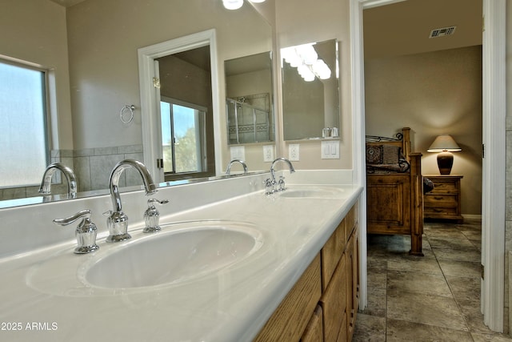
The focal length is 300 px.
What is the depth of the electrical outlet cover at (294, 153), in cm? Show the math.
Edges: (294, 143), (293, 161)
Actual span ≈ 12.8 cm
Span in the image = √((294 - 293)² + (161 - 143)²) = 18 px
Distance = focal length × actual span / span in the image = 300 × 12.8 / 18 = 213.3 cm
